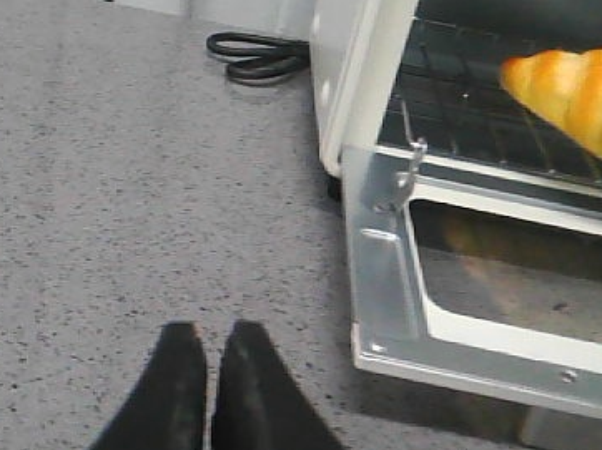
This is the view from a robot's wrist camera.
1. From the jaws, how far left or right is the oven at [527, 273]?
right: 6.7 in
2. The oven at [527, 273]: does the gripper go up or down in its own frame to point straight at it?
down
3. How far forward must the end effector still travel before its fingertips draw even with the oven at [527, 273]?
approximately 11.4 in
